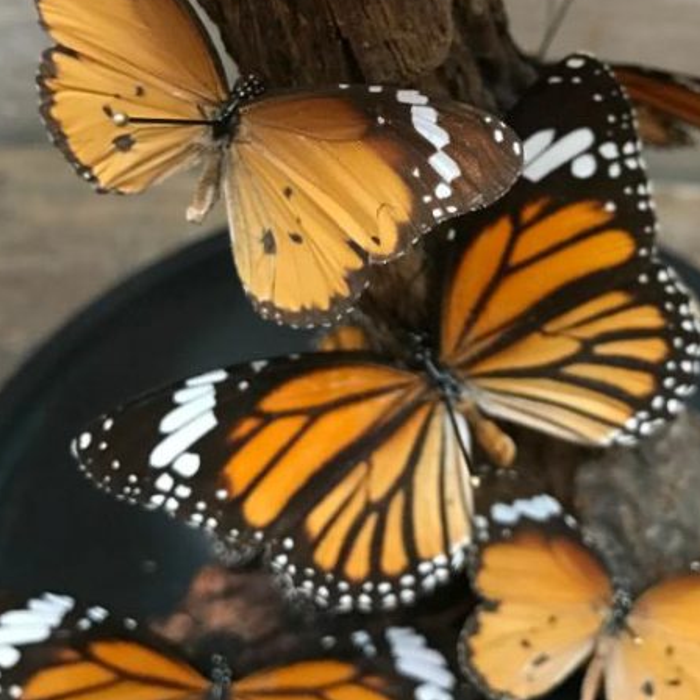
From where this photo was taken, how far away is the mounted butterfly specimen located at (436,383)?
~25.8 centimeters
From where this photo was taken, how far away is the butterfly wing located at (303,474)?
~25.0 centimeters
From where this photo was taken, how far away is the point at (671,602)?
~26.5 centimeters
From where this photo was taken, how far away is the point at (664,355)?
~25.5 centimeters
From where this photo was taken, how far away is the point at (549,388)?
~25.9 centimeters
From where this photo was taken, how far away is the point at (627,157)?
~24.8 centimeters
